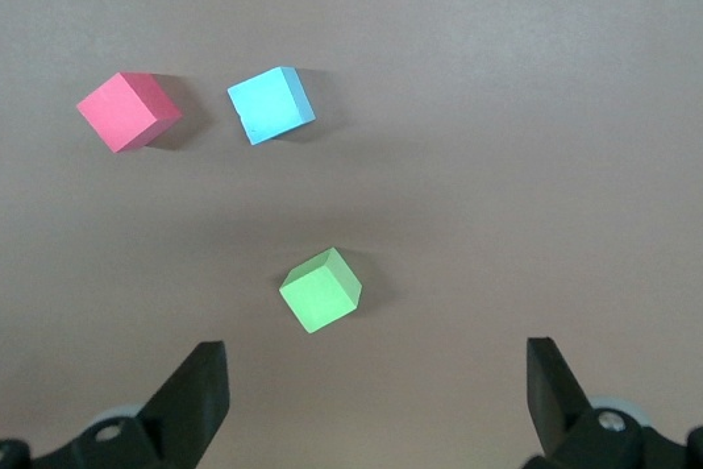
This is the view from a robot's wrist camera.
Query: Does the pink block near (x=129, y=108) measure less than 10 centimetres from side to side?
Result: Yep.
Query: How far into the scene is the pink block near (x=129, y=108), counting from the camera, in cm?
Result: 50.4 centimetres.
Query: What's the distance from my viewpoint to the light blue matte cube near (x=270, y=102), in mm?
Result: 501 millimetres.
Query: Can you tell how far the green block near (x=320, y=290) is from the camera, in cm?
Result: 53.1 centimetres.
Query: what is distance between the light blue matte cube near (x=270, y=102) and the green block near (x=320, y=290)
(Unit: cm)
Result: 20.0 centimetres.
